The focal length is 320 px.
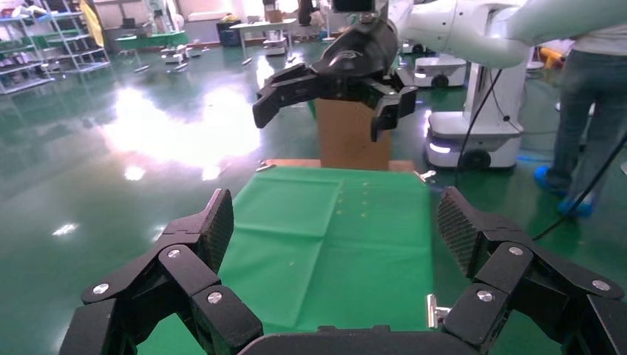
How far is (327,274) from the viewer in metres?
0.74

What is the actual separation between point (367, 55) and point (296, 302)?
528 mm

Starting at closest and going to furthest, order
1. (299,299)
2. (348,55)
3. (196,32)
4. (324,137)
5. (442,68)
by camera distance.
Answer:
(348,55)
(299,299)
(324,137)
(442,68)
(196,32)

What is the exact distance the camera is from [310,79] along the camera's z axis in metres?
0.31

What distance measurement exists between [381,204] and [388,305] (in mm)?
339

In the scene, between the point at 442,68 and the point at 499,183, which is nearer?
the point at 499,183

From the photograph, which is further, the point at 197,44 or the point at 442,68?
the point at 197,44

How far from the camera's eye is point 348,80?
1.007 feet

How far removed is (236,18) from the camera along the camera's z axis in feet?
17.89

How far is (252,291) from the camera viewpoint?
27.45 inches

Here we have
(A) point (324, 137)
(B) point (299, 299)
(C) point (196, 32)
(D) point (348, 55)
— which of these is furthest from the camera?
(C) point (196, 32)

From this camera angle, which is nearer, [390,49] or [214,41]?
[390,49]

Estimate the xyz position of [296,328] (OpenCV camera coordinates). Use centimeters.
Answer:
(-3.4, 28.7, 62.5)

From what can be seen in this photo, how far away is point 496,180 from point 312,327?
1832 mm

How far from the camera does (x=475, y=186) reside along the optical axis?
1958 mm

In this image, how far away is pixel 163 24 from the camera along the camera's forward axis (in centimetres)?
529.5

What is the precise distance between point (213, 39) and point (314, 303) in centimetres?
606.3

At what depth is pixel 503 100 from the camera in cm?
195.3

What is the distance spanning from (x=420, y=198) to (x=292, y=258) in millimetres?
434

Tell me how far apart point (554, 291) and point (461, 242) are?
1.51 inches

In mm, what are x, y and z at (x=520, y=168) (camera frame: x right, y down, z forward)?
(1373, -83, 2132)

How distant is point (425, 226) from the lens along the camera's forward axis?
2.807 ft

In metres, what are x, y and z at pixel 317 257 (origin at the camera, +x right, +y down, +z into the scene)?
(0.008, 0.184, 0.775)
